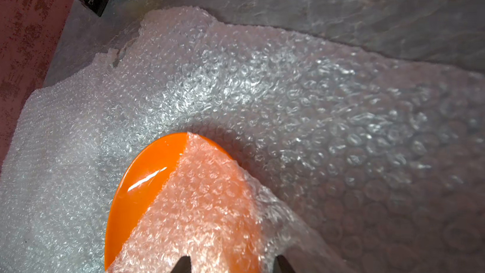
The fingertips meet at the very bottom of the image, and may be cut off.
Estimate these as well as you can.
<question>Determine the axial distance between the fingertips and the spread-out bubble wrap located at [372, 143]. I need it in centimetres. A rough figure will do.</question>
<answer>4 centimetres</answer>
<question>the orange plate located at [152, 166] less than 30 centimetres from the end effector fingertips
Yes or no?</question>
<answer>yes</answer>
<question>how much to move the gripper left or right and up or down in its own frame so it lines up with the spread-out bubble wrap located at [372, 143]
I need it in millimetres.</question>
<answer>78 millimetres to the right / 45 millimetres up</answer>
